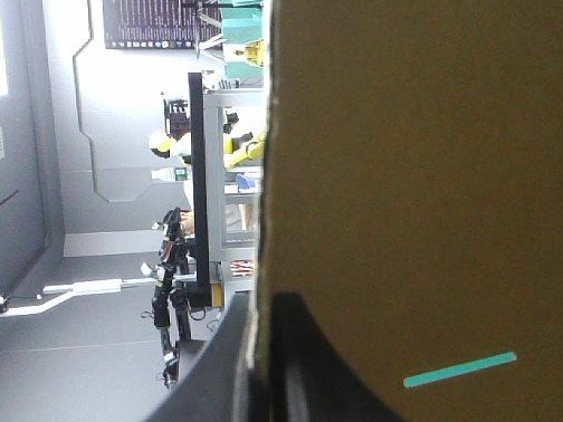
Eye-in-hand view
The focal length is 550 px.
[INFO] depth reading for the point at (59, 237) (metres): 4.77
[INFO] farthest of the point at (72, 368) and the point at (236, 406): point at (72, 368)
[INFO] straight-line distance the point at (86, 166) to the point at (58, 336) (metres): 1.51
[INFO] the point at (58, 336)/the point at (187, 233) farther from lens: point at (58, 336)
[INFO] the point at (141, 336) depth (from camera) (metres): 3.71
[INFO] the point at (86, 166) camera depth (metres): 4.60
